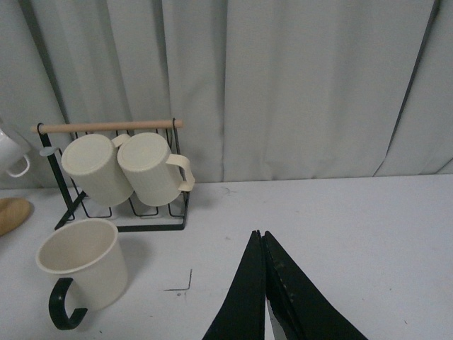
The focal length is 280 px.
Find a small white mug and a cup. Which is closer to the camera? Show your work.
Small white mug: at (15, 146), depth ≈ 46.9 cm
Cup: at (81, 256), depth ≈ 39.5 cm
Depths: 39.5 < 46.9
Closer: cup
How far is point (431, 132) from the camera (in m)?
0.53
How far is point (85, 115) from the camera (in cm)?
51.6
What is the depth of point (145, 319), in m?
0.35
